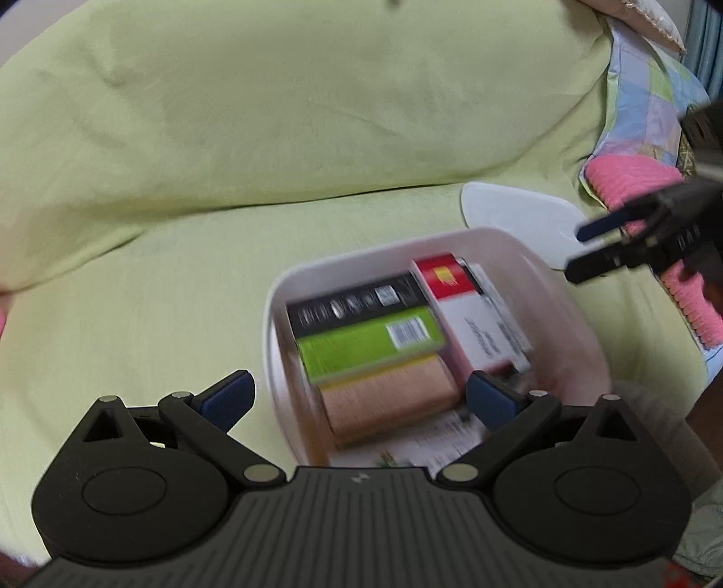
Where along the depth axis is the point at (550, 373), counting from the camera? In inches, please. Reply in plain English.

The camera is 12.4 inches from the point at (550, 373).

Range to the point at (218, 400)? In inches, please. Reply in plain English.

Looks like 4.0 inches.

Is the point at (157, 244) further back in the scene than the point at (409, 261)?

yep

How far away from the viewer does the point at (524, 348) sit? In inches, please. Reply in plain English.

12.2 inches from the camera.

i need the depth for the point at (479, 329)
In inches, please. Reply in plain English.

The point at (479, 329) sits about 11.3 inches away.

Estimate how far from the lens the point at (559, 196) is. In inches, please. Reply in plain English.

Around 24.6 inches.

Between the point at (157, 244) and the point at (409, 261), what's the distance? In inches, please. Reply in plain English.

~18.5 inches

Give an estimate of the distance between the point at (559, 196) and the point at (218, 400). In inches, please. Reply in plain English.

Roughly 29.5 inches in a straight line.

